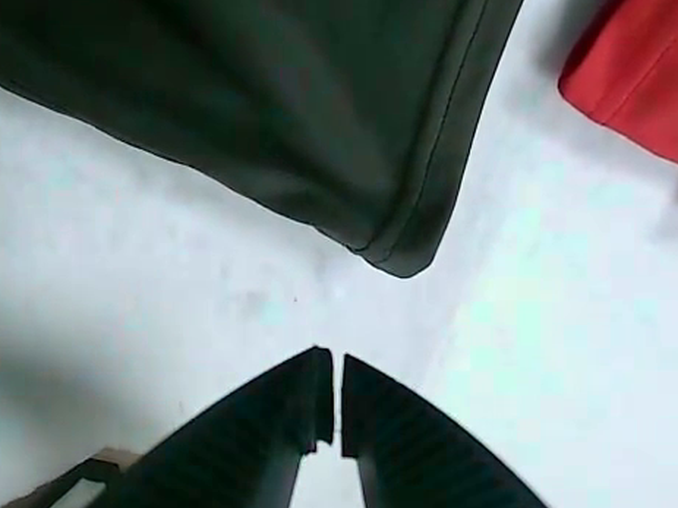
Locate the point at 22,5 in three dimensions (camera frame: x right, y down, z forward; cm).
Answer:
(-9.1, -7.2, 19.9)

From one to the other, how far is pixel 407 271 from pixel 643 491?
5.38 inches

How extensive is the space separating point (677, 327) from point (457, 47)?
12.6cm

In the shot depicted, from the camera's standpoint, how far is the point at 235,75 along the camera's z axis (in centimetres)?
20.0

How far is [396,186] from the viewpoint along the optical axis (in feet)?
0.681

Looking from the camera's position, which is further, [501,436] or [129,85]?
[501,436]

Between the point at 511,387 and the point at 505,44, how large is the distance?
120 mm

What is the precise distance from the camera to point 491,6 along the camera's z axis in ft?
0.629

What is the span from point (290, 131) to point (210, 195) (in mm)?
37

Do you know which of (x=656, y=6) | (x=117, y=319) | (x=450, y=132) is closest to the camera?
(x=656, y=6)

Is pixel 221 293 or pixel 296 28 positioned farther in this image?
pixel 221 293

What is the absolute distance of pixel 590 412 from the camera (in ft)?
0.796

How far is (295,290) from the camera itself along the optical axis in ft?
0.752

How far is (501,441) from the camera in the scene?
0.248 meters

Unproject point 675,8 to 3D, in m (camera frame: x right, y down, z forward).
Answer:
(0.088, -0.064, 0.172)

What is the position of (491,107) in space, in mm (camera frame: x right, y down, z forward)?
(48, -46, 206)

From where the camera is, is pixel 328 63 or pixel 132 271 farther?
pixel 132 271

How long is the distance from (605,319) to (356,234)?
9.5cm

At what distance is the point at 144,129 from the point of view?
208 mm

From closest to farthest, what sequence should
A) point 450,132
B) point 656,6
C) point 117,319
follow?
point 656,6 → point 450,132 → point 117,319

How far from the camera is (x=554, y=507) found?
25.8 centimetres

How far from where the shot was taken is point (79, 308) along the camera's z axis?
23.4 centimetres

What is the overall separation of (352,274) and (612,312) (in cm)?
9.3
